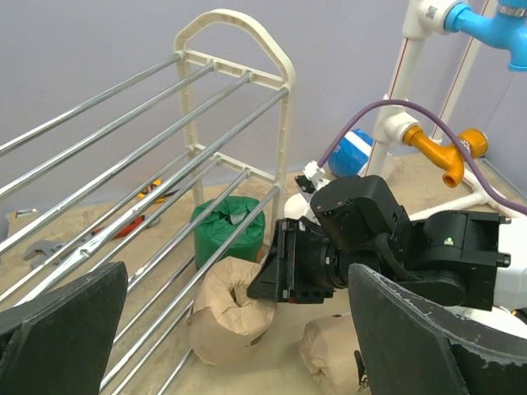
Counting sideways only, which of the blue roll at column 350, row 156 or the tan roll at column 230, row 318 sits farther from the right side of the frame?
the tan roll

Explaining to a person looking back at the camera: is the tan roll at column 230, row 318 on their left or right relative to the blue roll at column 350, row 156?
right

To bring the camera into contact with one of the tan roll at column 230, row 318 or the blue roll at column 350, row 156, which needs less travel?
the tan roll

A gripper starting at the camera moves straight at a fixed speed. Which of the tan roll at column 230, row 318 or the blue roll at column 350, row 156 takes less time to reach?
the tan roll

